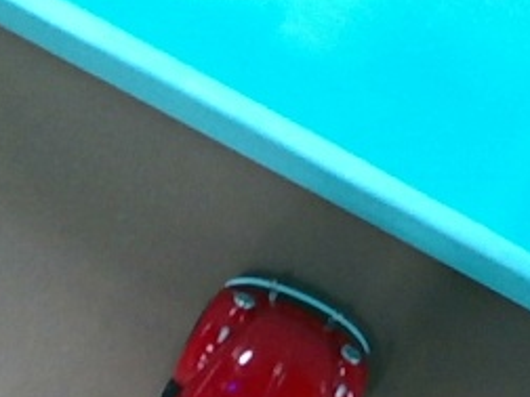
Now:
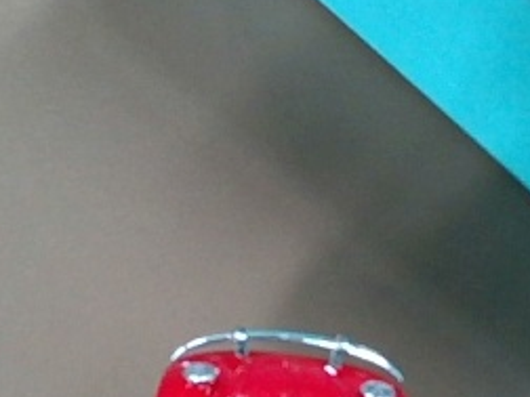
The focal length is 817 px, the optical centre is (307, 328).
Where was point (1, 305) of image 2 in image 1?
out of view
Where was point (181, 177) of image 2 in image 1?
out of view
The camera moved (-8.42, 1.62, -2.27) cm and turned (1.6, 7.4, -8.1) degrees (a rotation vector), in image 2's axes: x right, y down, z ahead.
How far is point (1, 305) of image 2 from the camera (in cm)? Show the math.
In image 1: out of view, so can't triangulate
Depth ≈ 21.7 cm
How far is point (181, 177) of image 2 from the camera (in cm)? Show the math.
In image 1: out of view, so can't triangulate
Depth ≈ 22.6 cm
